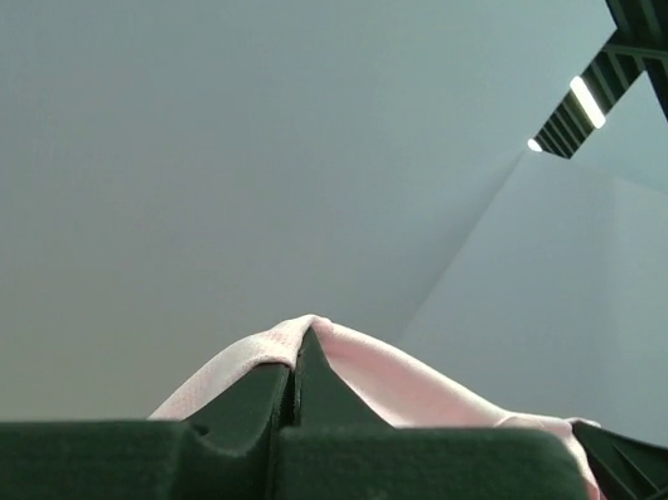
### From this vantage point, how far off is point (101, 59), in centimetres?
56.8 cm

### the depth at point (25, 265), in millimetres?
628 mm

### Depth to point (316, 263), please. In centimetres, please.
88.8 cm

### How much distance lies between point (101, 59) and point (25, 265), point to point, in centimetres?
28.1 cm

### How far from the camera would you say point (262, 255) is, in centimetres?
81.7 cm

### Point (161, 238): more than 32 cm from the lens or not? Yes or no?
Yes

